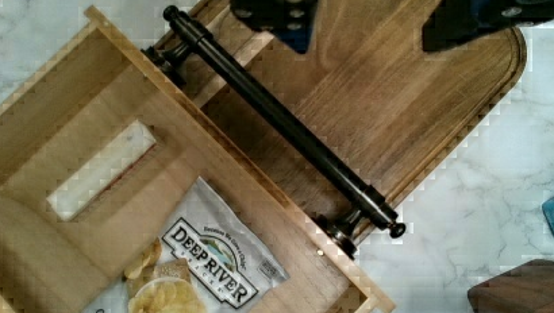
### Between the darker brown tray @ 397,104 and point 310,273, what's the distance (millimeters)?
198 mm

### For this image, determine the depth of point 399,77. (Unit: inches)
17.6 in

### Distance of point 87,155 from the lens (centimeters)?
43.8 cm

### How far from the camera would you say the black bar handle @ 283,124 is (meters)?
0.376 m

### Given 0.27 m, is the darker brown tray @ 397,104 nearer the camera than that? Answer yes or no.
No

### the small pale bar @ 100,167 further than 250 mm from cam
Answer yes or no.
Yes

